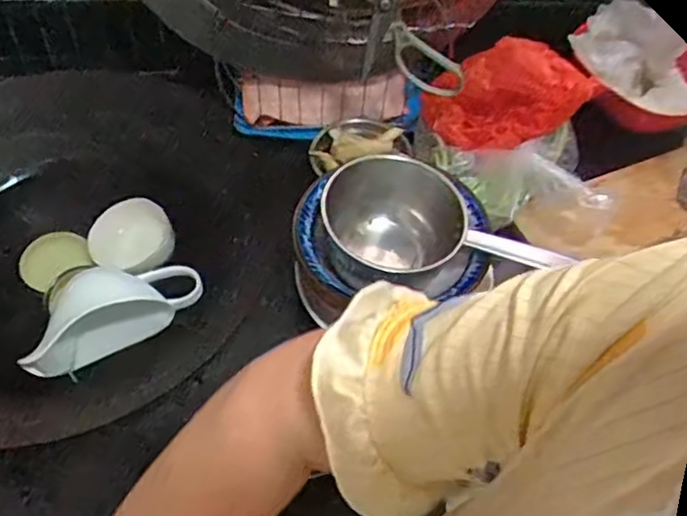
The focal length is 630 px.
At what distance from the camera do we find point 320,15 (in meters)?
0.747

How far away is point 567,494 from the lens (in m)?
0.248

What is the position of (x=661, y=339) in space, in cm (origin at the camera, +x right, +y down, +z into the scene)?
(12.0, 3.1, 23.8)

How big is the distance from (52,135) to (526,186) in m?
0.644

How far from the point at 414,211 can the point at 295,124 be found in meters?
0.274

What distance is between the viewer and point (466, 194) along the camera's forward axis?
666 mm

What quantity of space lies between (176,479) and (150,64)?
671 mm

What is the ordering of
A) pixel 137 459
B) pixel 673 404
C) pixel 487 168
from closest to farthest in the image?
pixel 673 404, pixel 137 459, pixel 487 168

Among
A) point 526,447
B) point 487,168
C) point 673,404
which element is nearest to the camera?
point 673,404

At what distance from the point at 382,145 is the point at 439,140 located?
75 millimetres

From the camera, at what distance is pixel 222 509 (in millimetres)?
346

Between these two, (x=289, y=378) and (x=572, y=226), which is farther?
(x=572, y=226)

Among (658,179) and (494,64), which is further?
(658,179)

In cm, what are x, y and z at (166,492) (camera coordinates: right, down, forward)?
(-9.7, 12.9, 34.6)

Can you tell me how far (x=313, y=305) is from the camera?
0.668 m

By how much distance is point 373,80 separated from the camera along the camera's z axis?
830mm

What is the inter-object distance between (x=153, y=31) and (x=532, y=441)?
729 mm

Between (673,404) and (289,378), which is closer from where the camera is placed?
(673,404)

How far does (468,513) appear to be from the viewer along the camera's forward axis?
0.310 metres

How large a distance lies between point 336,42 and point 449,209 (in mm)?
303

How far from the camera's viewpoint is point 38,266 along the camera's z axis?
855 millimetres

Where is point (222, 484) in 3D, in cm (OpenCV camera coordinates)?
(-6.7, 12.5, 34.7)

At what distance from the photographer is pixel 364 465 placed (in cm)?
30.0
